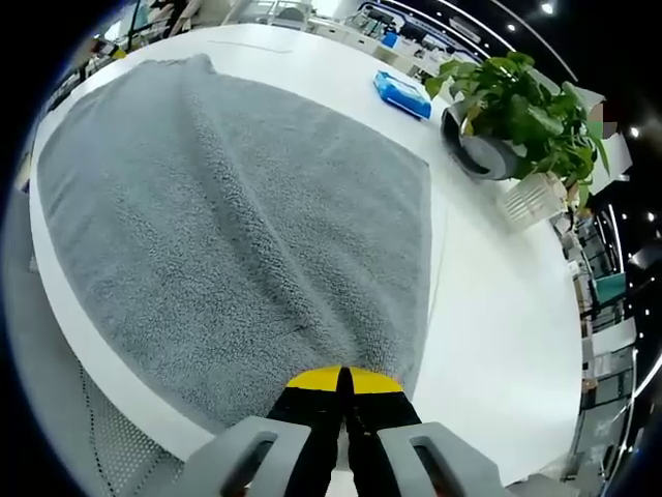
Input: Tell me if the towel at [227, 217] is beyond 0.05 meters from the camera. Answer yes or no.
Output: yes
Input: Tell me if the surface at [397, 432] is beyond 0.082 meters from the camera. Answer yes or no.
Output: no
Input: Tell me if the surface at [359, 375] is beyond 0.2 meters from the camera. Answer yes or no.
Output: no
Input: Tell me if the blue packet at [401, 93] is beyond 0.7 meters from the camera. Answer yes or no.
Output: no
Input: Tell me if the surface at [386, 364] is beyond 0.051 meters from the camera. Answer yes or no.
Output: yes
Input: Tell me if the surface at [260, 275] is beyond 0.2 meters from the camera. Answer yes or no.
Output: no
